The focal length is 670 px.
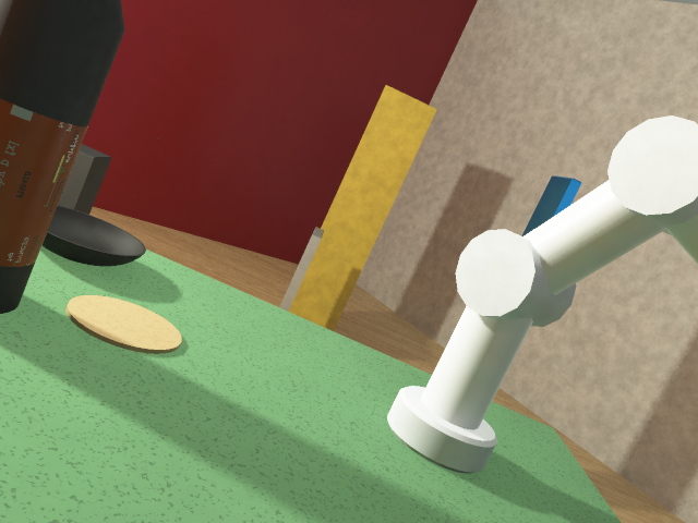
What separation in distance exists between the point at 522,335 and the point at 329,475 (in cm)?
22.7

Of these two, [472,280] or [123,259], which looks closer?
[472,280]

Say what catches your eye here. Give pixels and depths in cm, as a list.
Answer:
- bowl (91, 238): 76.5 cm
- coaster (123, 324): 58.6 cm

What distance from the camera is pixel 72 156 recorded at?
0.51 metres

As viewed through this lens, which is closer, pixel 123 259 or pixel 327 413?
pixel 327 413

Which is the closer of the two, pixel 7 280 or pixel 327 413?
pixel 7 280

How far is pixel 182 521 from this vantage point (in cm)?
37.2

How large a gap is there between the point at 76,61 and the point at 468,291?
0.37m

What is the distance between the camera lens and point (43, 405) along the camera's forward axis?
1.381ft

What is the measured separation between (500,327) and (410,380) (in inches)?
9.40

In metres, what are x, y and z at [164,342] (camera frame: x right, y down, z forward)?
(-0.161, 0.071, 0.586)

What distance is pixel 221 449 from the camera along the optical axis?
46.4 cm

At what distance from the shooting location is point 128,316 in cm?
60.7

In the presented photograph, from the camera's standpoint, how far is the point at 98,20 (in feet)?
1.53

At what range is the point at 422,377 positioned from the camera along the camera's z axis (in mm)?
848

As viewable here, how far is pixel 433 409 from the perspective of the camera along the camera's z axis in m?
0.62

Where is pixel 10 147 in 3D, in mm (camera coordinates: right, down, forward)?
(-233, -79, 467)

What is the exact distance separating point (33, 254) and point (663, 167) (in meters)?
0.49
